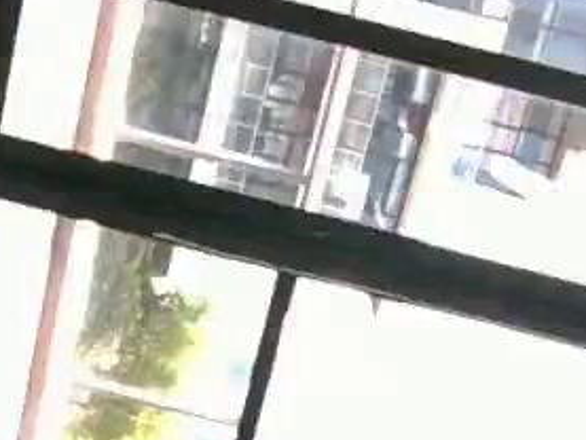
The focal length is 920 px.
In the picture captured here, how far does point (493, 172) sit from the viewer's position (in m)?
2.71

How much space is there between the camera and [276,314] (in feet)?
9.07

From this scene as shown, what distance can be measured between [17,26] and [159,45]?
0.41m

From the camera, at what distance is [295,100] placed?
2709 millimetres

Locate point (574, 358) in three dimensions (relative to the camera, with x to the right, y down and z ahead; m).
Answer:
(0.836, 0.416, 2.757)

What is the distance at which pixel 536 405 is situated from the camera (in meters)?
2.79

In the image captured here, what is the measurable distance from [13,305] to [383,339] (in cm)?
114.8

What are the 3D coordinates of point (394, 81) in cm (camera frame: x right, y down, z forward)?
(28.9, -39.8, 268.8)

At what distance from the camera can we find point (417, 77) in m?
2.68

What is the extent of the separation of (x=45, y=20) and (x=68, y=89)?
0.690 ft

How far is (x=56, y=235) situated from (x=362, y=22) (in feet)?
3.65

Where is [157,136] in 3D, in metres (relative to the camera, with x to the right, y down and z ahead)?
(-0.408, -0.248, 2.738)

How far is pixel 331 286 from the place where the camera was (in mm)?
2756

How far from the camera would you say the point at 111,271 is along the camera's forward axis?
2793mm

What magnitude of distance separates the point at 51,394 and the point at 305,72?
128.2 cm

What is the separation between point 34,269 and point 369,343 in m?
1.05

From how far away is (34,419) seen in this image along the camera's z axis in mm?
2882

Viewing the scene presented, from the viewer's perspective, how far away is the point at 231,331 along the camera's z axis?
280.2cm
